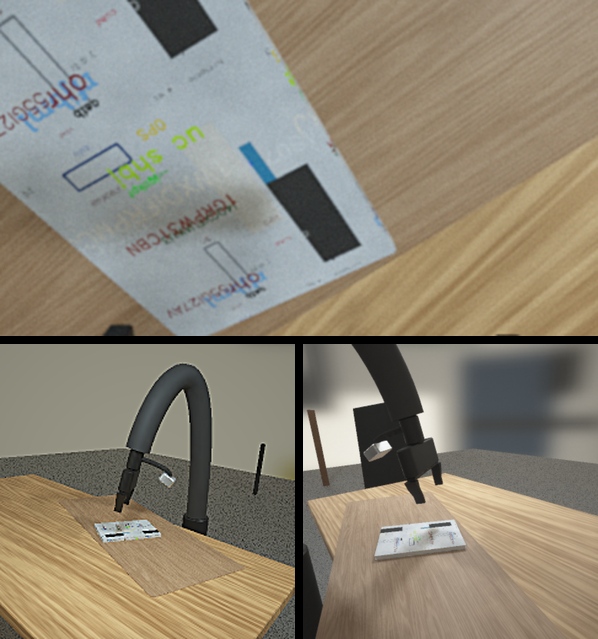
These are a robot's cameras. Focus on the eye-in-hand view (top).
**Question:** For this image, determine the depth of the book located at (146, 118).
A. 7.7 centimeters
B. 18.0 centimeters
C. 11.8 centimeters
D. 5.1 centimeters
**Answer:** B. 18.0 centimeters

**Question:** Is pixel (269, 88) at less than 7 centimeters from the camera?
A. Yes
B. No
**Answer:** B. No

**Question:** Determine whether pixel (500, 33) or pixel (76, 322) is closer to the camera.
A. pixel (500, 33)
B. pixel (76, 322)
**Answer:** A. pixel (500, 33)

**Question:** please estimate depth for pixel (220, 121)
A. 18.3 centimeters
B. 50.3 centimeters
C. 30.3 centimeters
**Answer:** A. 18.3 centimeters

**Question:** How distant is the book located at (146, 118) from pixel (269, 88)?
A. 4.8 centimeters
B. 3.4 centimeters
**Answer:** A. 4.8 centimeters

